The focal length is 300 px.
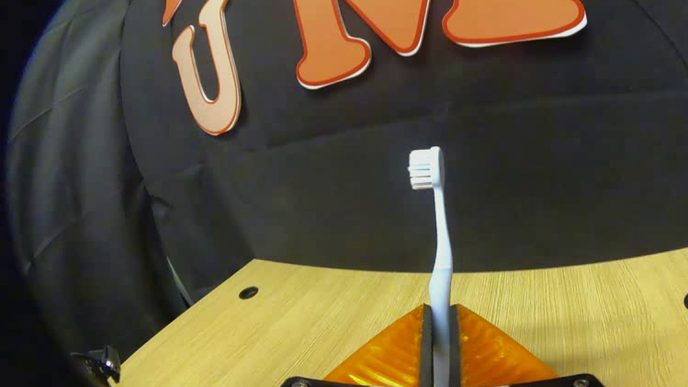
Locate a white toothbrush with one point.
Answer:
[438, 240]

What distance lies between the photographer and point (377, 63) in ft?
1.023

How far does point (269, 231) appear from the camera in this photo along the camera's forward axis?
2.058ft

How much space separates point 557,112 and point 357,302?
1.405 feet

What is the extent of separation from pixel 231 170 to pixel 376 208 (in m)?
0.334

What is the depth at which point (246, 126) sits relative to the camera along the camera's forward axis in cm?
49.0

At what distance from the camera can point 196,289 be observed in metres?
0.687

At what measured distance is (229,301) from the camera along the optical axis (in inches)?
23.28

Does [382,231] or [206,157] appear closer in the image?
[382,231]

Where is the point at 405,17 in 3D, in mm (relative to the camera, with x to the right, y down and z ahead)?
(51, -215, 262)

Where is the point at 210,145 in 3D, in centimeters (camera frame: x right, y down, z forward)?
(-29.5, -10.8, 58.3)

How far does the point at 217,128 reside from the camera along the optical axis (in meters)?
0.541

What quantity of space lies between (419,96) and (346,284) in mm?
388

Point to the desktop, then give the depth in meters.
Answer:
(599, 340), 0.192 meters

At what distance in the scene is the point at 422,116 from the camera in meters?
0.318

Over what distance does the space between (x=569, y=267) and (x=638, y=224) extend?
0.127 meters

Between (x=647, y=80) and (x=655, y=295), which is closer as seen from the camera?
(x=647, y=80)

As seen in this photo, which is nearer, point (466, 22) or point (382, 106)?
point (466, 22)

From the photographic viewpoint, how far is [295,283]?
0.584 metres
